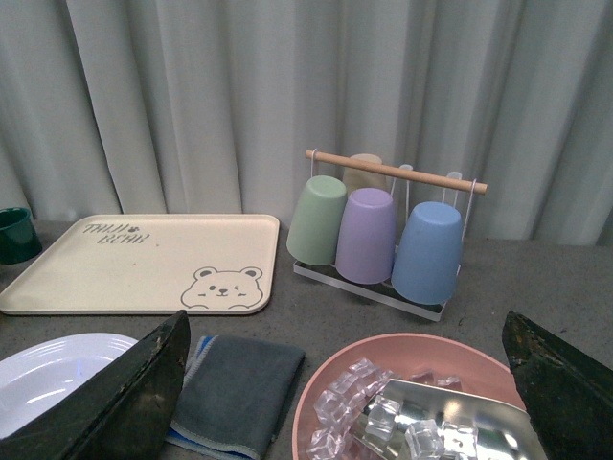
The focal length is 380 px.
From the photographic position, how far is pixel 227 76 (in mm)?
595

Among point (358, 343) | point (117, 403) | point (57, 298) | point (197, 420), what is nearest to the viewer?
point (117, 403)

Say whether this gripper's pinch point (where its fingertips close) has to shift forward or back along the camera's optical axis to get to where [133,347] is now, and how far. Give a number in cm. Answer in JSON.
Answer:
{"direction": "back", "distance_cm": 1.7}

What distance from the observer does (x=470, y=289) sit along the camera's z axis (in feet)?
1.85

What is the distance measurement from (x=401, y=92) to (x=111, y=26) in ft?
1.43

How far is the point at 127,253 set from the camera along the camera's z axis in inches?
25.04

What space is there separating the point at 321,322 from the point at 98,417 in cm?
45.0

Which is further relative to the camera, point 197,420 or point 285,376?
point 285,376

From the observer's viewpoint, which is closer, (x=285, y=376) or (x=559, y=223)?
(x=285, y=376)

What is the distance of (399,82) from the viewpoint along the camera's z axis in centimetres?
57.7

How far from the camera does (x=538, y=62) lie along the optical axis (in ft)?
1.88

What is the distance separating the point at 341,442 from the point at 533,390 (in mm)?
247

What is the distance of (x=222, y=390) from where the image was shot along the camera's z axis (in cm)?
39.2

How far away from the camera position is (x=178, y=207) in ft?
2.40

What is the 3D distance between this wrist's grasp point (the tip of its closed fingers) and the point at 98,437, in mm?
58

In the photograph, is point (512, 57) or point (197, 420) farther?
point (512, 57)

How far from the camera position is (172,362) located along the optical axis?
89 mm

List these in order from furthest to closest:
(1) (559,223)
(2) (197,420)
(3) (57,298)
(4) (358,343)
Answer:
(1) (559,223)
(3) (57,298)
(2) (197,420)
(4) (358,343)

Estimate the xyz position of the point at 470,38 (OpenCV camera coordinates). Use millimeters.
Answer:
(240, -287, 554)

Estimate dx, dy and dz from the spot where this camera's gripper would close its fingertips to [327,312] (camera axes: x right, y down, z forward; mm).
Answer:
(19, 84, 420)

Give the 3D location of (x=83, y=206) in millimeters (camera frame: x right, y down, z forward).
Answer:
(-435, -55, 738)

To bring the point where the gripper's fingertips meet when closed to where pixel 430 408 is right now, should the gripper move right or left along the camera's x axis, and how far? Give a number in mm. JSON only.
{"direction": "right", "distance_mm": 90}

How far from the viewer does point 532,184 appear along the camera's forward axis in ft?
2.14

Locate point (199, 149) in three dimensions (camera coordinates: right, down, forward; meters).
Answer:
(-0.181, -0.144, 0.642)

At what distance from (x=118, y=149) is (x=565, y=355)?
688 mm

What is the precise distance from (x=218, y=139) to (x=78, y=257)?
0.30m

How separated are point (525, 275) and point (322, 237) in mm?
342
